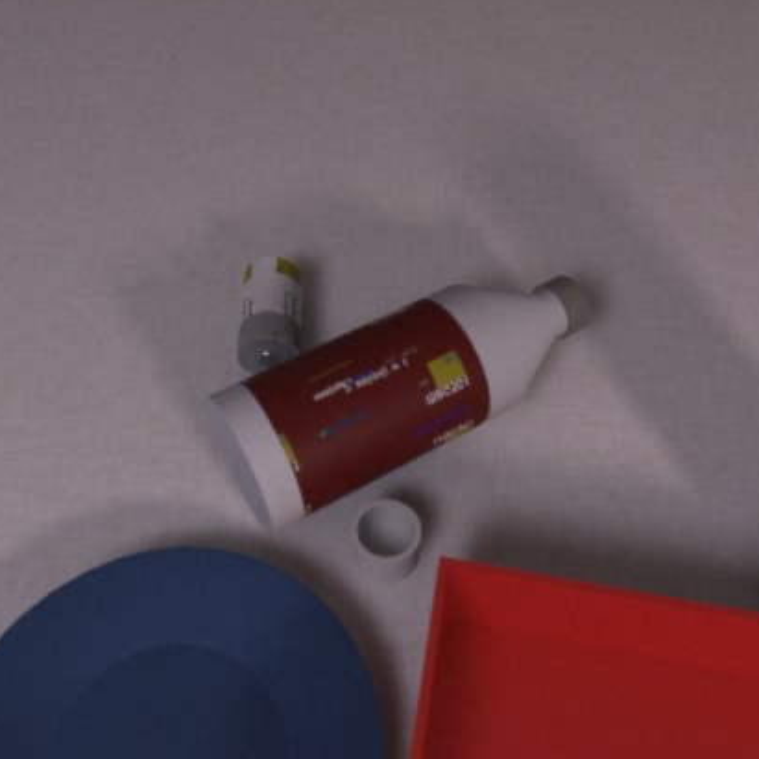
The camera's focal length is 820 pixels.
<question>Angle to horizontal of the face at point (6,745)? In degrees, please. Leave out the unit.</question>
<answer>23</answer>
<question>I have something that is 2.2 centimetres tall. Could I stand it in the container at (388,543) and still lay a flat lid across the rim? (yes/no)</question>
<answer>No</answer>
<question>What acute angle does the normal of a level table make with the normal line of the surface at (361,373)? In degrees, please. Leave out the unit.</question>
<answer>12</answer>
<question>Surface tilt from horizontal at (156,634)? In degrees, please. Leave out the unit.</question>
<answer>25</answer>
